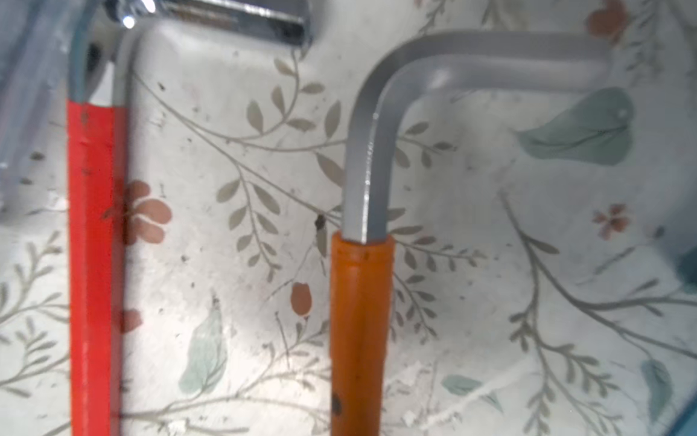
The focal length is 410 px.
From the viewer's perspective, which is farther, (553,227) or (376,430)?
(553,227)

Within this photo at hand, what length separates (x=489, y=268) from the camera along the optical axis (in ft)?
0.387

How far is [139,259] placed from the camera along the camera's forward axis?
0.361ft

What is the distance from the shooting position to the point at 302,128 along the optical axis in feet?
0.347

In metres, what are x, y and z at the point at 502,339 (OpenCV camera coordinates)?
(0.048, 0.036, 0.123)

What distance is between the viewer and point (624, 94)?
0.110m

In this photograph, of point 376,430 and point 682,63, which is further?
point 682,63

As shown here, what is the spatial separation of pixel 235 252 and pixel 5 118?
55 mm

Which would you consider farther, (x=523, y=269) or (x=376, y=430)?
(x=523, y=269)

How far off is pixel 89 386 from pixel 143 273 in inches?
1.23

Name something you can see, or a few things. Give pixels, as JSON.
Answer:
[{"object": "orange hex key", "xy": [358, 335]}]

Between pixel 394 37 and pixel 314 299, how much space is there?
6.8 centimetres

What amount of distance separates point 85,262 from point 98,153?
0.082ft

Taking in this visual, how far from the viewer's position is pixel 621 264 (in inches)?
4.76

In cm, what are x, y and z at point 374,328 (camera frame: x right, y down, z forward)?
(0.5, 1.9, 7.2)

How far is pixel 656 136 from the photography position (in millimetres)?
113

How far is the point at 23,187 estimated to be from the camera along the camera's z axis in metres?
0.104

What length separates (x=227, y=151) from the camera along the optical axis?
0.106 metres
